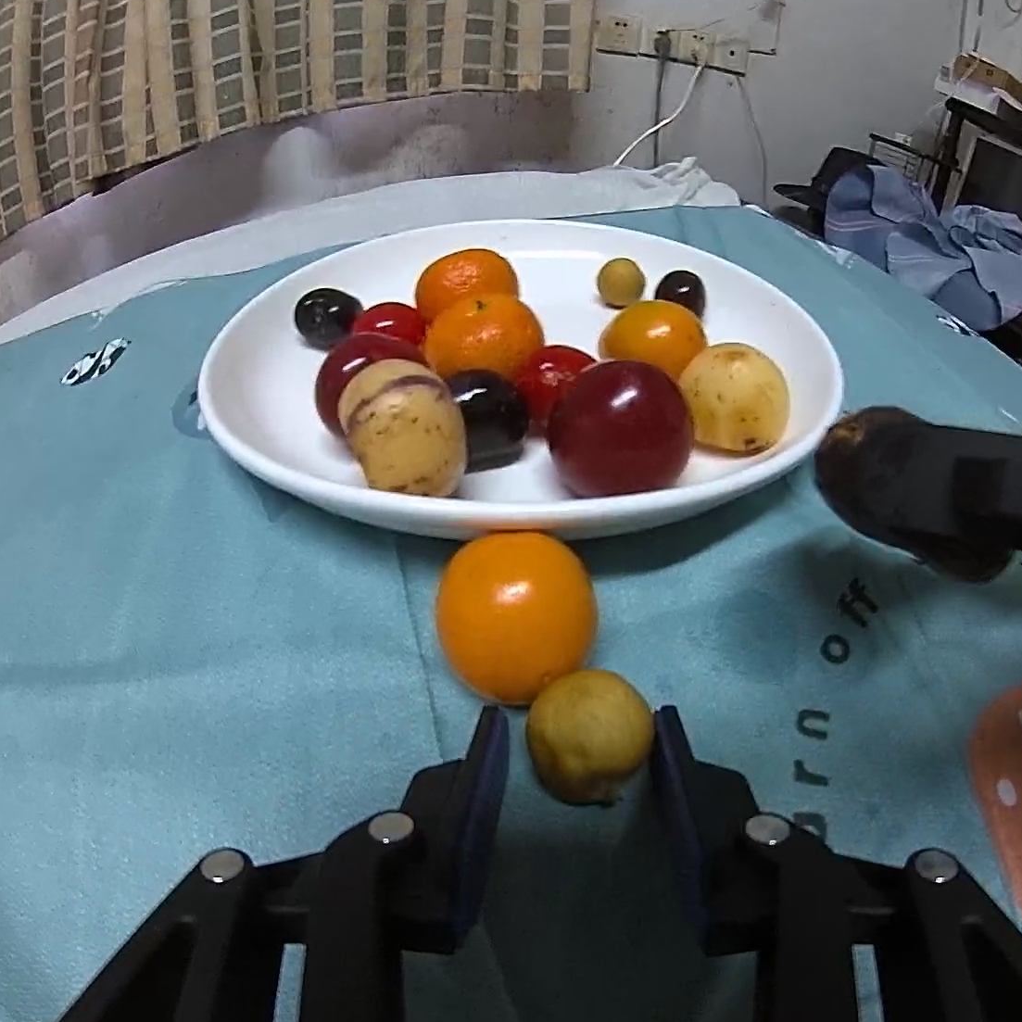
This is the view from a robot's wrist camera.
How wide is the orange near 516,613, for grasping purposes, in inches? Looks like 1.4 inches.
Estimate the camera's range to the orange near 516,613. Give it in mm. It's roughly 116 millimetres from the lens.
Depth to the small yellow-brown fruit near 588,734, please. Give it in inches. Roughly 4.0 inches from the viewpoint.
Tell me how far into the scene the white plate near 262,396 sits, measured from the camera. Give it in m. It's 0.188 metres away.
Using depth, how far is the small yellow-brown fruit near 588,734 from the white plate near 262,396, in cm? Somewhere around 17.9 centimetres.
